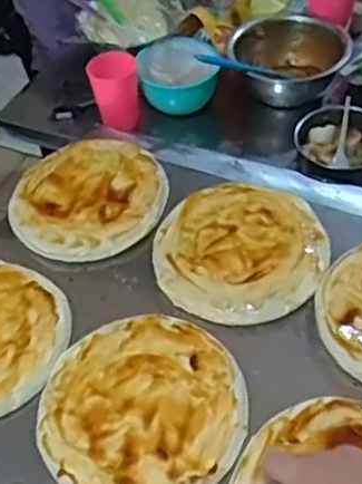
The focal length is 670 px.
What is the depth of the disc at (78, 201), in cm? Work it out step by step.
Edge pixels: (9, 200), (167, 200)
True size ~ 20.3 cm
Apparent size = 167 - 9 = 158 px
Distance = focal length * true size / apparent size = 670 * 20.3 / 158 = 86.1 cm
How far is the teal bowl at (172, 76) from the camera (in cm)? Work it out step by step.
Edge pixels: (136, 68), (220, 68)
True size ~ 13.8 cm
Apparent size = 220 - 136 = 84 px
Distance = focal length * true size / apparent size = 670 * 13.8 / 84 = 110.1 cm
